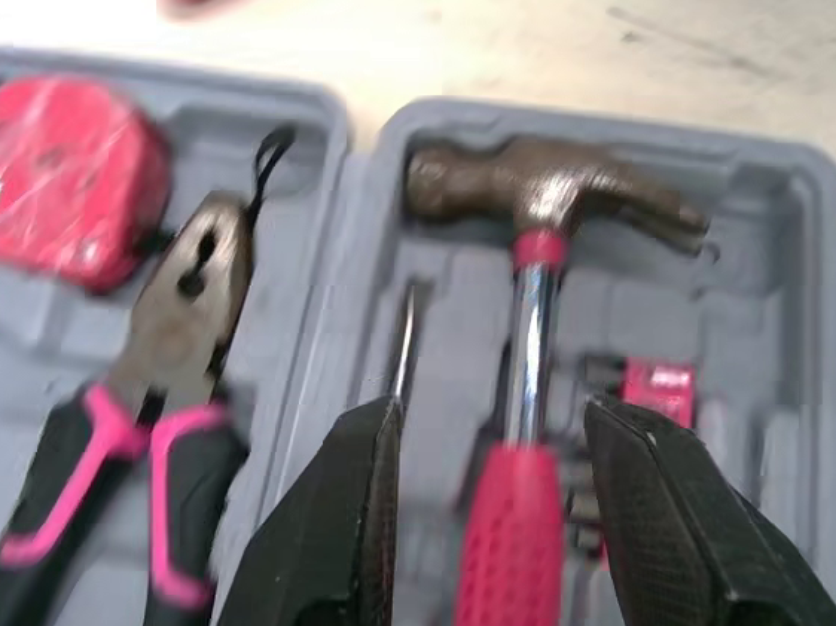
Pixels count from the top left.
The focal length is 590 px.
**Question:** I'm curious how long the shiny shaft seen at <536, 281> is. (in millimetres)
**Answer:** 44 millimetres

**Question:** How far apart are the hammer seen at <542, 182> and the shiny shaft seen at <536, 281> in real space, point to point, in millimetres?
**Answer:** 26 millimetres

